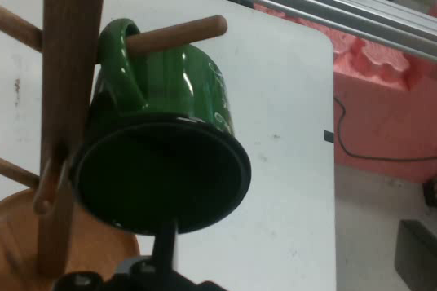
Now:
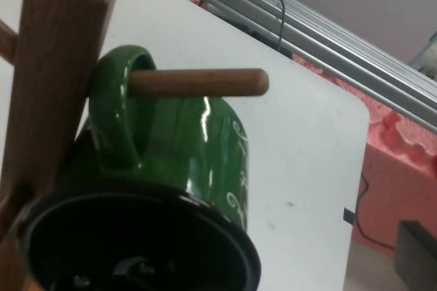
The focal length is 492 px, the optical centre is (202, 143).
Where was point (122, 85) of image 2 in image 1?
[122, 49]
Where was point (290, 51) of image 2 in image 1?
[251, 1]
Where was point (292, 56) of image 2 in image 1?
[253, 6]
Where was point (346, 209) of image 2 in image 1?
[325, 131]
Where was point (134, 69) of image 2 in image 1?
[127, 36]
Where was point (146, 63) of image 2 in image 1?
[133, 30]
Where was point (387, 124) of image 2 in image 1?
[354, 51]
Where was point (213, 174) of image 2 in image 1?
[200, 101]
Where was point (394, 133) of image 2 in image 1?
[362, 58]
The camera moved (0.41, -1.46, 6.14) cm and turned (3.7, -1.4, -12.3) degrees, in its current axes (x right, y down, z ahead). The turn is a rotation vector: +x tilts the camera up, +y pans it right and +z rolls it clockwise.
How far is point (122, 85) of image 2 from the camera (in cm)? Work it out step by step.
In image 1: (122, 49)
Lens distortion: small
With the camera's turn undone = (122, 49) rotated by (-3.7, 1.4, 12.3) degrees = (153, 68)
Parallax in x = 153 - 122 = 31 px
Pixels from centre = 153 - 202 = -49 px
Depth = (focal length × move right - pixels from centre × move ahead) / parallax = (492 × 0.41 - (-49) × 6.14) / 31 = (201.72 - (-300.86)) / 31 = 502.58 / 31 = 16.2 cm
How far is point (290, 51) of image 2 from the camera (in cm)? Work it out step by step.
In image 1: (251, 1)
Lens distortion: small
With the camera's turn undone = (251, 1) rotated by (-3.7, 1.4, 12.3) degrees = (288, 49)
Parallax in x = 288 - 290 = -2 px, too small to triangulate
Depth ≈ 88.7 cm
